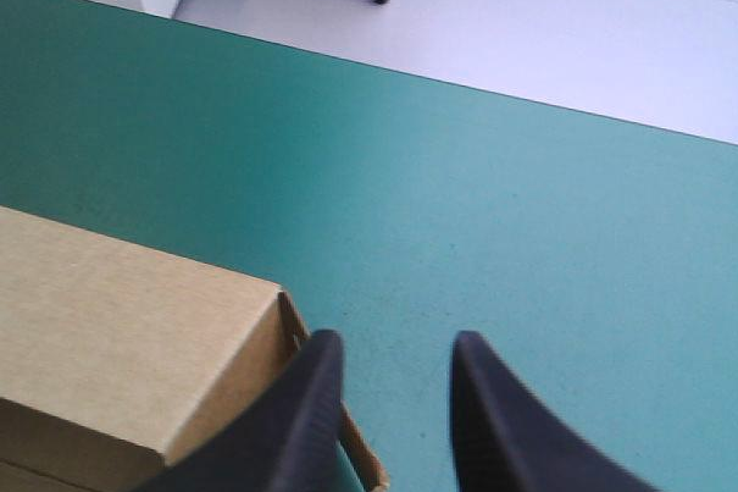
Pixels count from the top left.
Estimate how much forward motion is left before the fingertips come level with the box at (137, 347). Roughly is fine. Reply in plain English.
Looking down the gripper's axis, the fingertips are behind the box by 113 mm.

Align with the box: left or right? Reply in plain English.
To line up with the box, the gripper must shift left.

